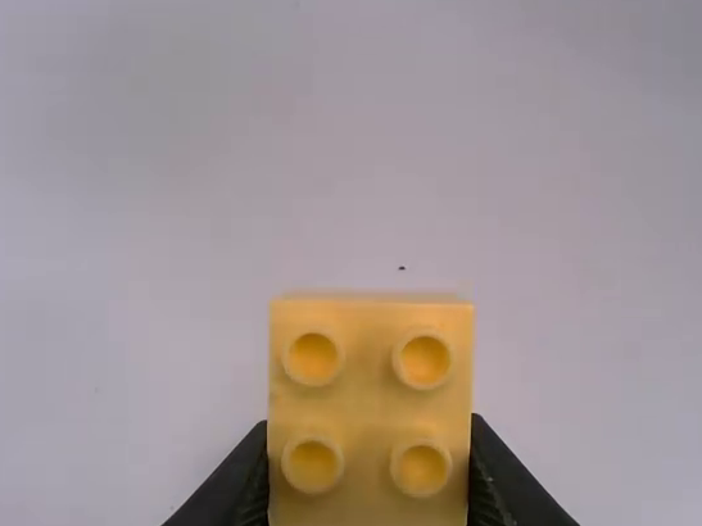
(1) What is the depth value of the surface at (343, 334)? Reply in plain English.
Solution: It's about 79 mm away.
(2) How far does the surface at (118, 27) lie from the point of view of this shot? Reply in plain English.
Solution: Roughly 263 mm from the viewpoint.
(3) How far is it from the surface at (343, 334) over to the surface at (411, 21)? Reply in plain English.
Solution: It comes to 253 mm.
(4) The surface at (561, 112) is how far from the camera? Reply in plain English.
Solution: Depth: 264 mm.
